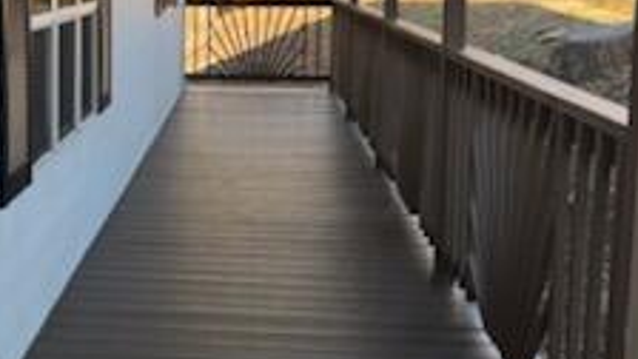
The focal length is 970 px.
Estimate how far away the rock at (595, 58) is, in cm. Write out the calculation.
Opposite edges: (548, 58), (630, 58)
Real size ≈ 31.7 cm
Size in pixels = 630 - 548 = 82 px
Distance from the camera = focal length * real size / size in pixels = 970 * 31.7 / 82 = 375.0 cm
